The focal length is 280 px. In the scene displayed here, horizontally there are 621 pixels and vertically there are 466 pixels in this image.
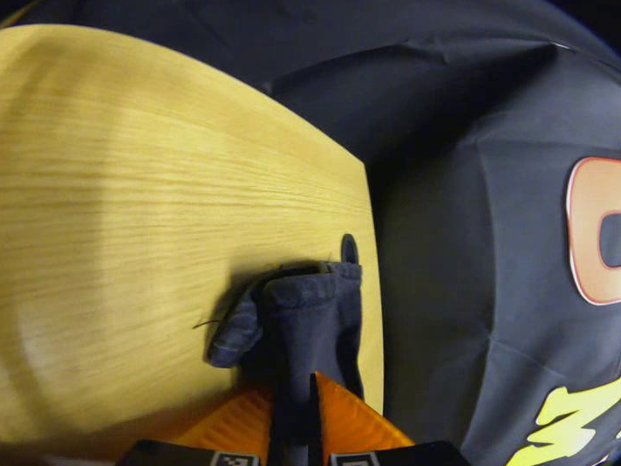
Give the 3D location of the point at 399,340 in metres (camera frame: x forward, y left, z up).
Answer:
(0.427, -0.156, -0.205)

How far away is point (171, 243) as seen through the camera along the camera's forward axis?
0.101m

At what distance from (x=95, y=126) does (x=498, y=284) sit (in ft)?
1.571

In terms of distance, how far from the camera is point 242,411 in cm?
8.7

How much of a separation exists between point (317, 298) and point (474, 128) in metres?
0.423

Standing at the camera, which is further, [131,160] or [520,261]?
[520,261]

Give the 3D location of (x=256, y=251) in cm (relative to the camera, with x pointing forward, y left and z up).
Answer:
(15.4, 3.0, -1.2)

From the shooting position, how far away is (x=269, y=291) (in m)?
0.121

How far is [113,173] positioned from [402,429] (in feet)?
2.110

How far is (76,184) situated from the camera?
0.065m

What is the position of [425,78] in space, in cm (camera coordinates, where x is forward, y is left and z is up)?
(39.7, -20.3, 32.3)

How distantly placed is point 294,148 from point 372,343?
1.056 ft

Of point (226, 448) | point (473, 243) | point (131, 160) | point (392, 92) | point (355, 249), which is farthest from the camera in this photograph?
point (392, 92)

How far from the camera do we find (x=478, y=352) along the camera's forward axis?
0.361m

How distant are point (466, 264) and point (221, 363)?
0.390 m

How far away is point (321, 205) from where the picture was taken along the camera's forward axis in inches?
10.06

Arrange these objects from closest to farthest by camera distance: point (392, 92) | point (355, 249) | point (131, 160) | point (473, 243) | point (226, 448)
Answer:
point (226, 448)
point (131, 160)
point (355, 249)
point (473, 243)
point (392, 92)

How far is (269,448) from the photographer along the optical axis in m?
0.063

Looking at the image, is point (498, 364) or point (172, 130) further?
point (498, 364)

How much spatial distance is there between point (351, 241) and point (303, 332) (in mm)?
197

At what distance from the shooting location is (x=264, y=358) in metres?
0.133

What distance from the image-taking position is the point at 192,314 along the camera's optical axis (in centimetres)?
10.5

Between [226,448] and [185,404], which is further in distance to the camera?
[185,404]
